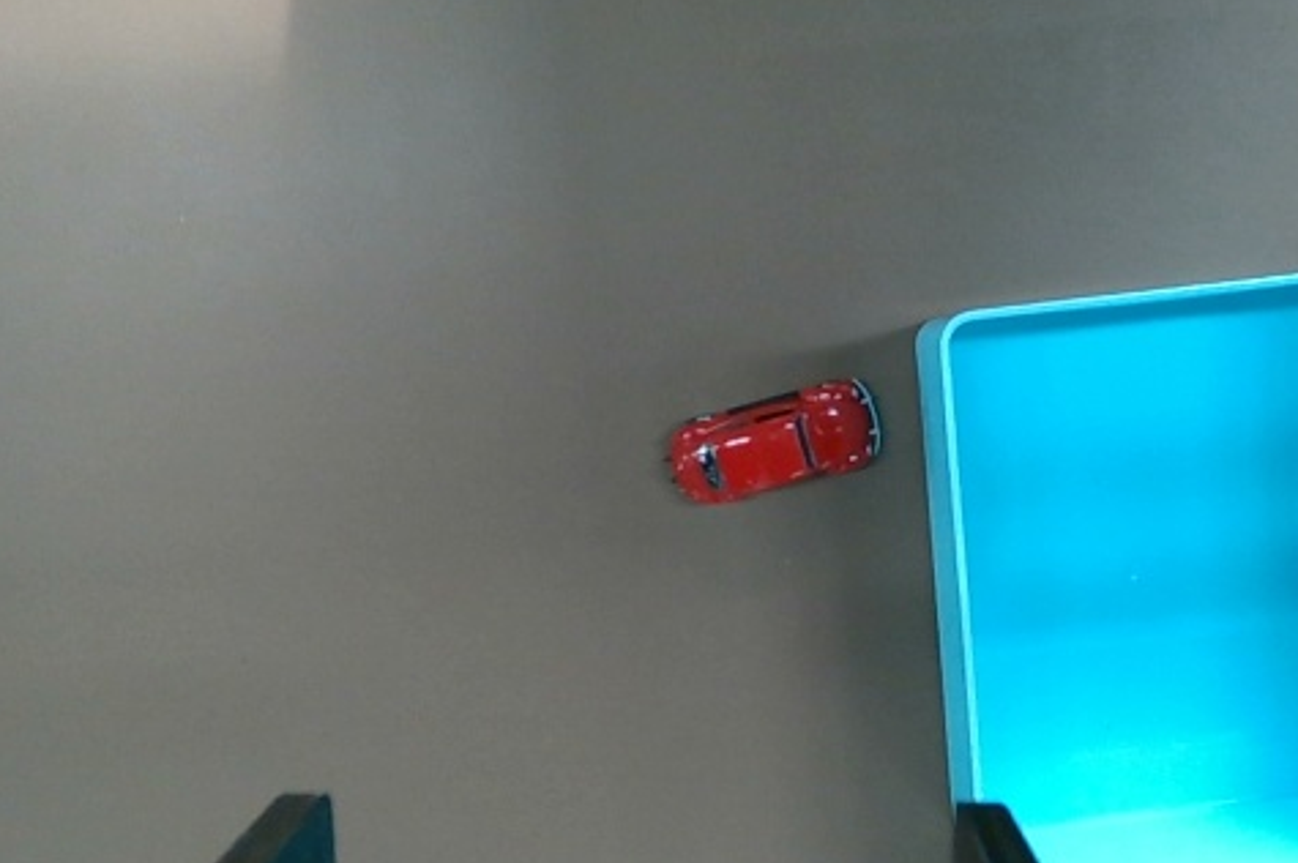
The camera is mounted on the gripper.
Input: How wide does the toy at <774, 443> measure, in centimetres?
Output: Approximately 4.4 centimetres.
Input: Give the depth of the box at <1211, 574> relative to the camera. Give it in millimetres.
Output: I'd estimate 565 millimetres.
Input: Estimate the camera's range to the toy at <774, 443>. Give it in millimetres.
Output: About 523 millimetres.
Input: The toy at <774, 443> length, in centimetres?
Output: Around 10.5 centimetres long.
